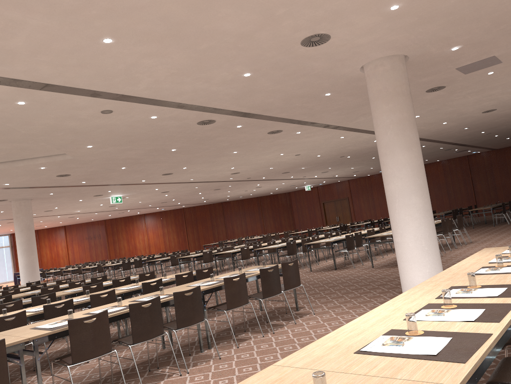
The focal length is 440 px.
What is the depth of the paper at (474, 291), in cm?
331.9
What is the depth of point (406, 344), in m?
2.342
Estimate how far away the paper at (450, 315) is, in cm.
280.9
